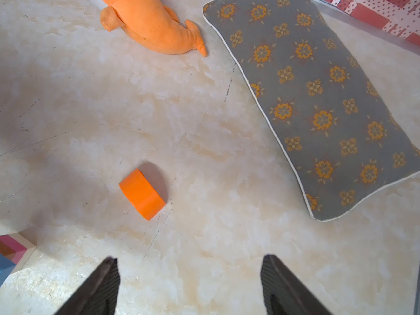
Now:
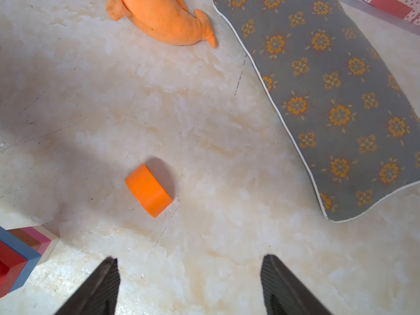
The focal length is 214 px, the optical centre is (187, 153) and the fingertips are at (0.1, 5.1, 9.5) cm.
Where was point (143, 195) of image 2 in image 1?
[137, 199]
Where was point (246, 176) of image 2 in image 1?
[236, 179]
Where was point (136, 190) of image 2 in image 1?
[130, 194]
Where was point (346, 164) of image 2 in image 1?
[330, 166]
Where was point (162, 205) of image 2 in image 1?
[155, 209]
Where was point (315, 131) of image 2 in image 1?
[300, 135]
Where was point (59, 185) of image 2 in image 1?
[54, 190]
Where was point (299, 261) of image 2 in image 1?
[287, 260]
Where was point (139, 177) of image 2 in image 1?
[133, 181]
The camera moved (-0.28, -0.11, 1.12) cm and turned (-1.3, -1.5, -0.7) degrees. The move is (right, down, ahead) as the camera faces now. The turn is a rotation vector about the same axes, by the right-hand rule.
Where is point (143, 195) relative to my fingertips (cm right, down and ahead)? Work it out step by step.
In image 1: (137, 199)
Lens distortion: small
With the camera's turn undone = (137, 199) rotated by (1.3, 1.5, 0.7) degrees = (143, 193)
Disparity in y = 193 − 195 = -2 px, too small to triangulate
Estimated depth ≈ 25.8 cm
Right of the camera ≈ -5.3 cm
Down from the camera ≈ 4.8 cm
Offset = (right, down, depth) − fingertips = (-5.3, 4.8, 25.8) − (0.1, 5.1, 9.5) = (-5.4, -0.3, 16.3) cm
Between the fingers? no
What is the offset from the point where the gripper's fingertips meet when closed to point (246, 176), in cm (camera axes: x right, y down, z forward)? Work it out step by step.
In image 1: (236, 179)
Lens distortion: small
With the camera's turn undone = (236, 179) rotated by (1.3, 1.5, 0.7) degrees = (242, 175)
Disparity in x = 242 − 246 = -4 px, too small to triangulate
Estimated depth ≈ 30.5 cm
Right of the camera ≈ 8.3 cm
Down from the camera ≈ 3.1 cm
Offset = (right, down, depth) − fingertips = (8.3, 3.1, 30.5) − (0.1, 5.1, 9.5) = (8.2, -2.0, 21.0) cm
Between the fingers? no
